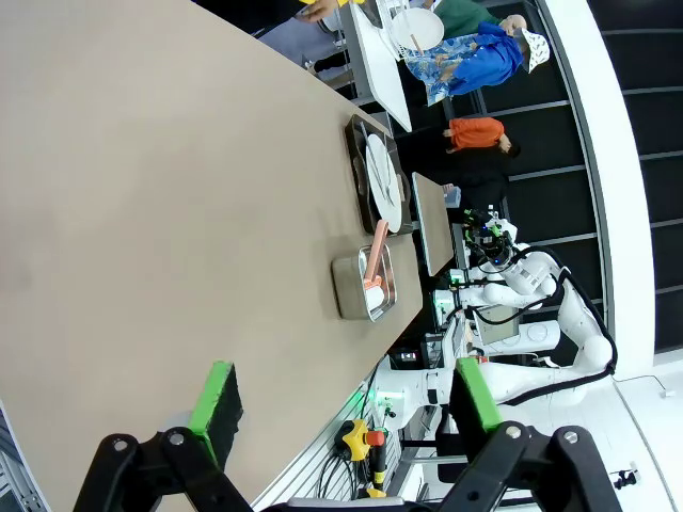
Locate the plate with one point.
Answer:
(383,182)

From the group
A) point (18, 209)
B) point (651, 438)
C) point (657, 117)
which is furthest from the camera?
point (657, 117)

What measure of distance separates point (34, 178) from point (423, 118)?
12.815 ft

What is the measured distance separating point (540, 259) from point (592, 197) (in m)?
2.535

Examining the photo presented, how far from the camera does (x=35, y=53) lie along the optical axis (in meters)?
0.200

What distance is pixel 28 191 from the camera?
0.669 ft

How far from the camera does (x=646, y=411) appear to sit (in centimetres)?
232.8

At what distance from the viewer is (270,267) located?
1.570 ft

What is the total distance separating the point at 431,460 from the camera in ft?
4.064

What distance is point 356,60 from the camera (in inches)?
44.03

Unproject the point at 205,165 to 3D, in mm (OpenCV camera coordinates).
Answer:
(-145, -103, 390)

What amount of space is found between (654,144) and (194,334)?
4017mm

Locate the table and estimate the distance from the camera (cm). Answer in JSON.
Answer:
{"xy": [160, 193], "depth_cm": 32.7}

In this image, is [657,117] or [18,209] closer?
[18,209]

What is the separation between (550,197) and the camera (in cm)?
324.0

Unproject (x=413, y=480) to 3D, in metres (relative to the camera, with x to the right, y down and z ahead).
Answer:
(0.260, 0.784, 1.222)

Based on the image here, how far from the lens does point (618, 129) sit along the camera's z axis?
2797 mm

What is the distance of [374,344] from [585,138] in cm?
340.0
